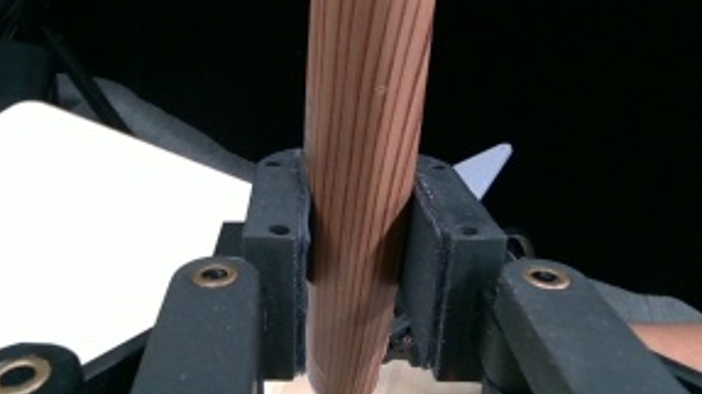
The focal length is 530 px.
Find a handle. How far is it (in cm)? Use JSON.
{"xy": [370, 150], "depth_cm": 8.9}
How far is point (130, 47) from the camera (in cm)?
153.1
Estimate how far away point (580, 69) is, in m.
1.131
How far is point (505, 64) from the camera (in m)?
1.173
